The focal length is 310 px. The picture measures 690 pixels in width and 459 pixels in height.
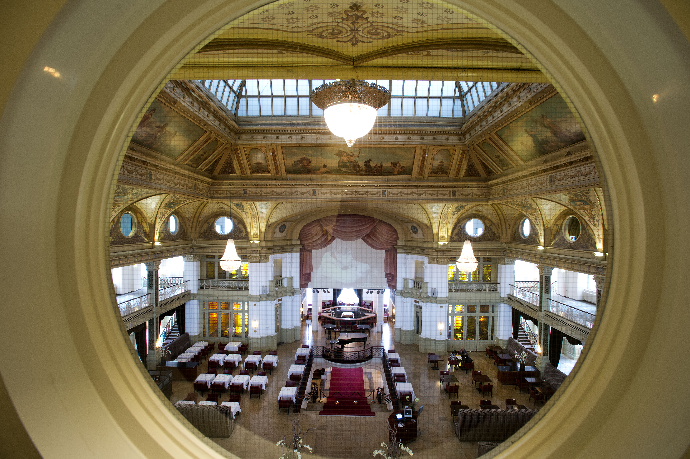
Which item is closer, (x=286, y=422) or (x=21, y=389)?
(x=21, y=389)

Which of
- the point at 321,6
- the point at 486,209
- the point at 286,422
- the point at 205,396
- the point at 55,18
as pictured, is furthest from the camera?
the point at 486,209

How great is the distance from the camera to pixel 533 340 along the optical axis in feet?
29.6

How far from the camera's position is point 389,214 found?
33.1 ft

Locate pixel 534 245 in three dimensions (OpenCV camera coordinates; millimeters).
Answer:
(5076, 422, 8414)

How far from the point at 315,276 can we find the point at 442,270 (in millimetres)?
4123

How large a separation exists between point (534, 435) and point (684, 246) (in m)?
0.71

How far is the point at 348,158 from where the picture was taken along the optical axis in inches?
282

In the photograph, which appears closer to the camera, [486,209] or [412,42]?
[412,42]

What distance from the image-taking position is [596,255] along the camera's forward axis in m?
6.03

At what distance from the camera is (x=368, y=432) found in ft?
18.3

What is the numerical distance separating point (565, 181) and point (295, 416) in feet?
21.4

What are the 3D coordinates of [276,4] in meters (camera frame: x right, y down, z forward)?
(-0.30, -0.99, 1.38)

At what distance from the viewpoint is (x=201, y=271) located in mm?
10305

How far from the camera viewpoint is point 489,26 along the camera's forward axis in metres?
1.02

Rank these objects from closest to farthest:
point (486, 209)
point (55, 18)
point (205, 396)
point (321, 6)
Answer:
point (55, 18)
point (321, 6)
point (205, 396)
point (486, 209)

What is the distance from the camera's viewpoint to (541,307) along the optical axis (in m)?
8.29

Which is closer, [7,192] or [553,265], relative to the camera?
[7,192]

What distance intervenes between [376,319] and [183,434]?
12140 mm

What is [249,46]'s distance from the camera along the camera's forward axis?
227 cm

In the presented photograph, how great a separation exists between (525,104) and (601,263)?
11.5 ft

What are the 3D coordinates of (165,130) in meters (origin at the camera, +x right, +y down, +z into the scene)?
(-2.93, -1.63, 5.13)

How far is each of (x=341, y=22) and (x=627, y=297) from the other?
84.3 inches
